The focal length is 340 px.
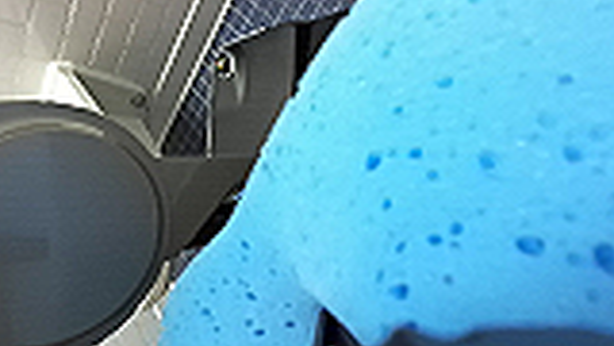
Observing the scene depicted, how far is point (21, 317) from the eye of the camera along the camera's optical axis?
0.527 feet

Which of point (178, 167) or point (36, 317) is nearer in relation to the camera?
point (36, 317)

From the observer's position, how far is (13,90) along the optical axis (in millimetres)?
922

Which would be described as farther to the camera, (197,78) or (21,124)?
(197,78)

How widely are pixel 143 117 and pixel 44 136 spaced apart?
1.127m

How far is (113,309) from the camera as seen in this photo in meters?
0.190

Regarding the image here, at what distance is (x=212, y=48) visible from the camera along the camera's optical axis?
1134 millimetres

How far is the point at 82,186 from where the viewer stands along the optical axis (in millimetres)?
173

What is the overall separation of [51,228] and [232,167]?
16.0 cm

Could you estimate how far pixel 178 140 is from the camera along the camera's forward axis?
1240mm

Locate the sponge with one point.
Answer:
(466, 163)

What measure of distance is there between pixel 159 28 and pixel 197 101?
27.4cm

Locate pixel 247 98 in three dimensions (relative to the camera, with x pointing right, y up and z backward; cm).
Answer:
(-12.2, 15.3, -68.2)

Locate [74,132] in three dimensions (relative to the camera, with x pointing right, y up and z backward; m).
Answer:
(-0.119, 0.021, -0.167)

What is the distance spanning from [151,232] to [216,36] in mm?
1077

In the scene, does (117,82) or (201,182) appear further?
(117,82)

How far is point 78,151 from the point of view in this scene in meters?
0.170

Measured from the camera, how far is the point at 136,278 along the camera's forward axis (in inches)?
7.82
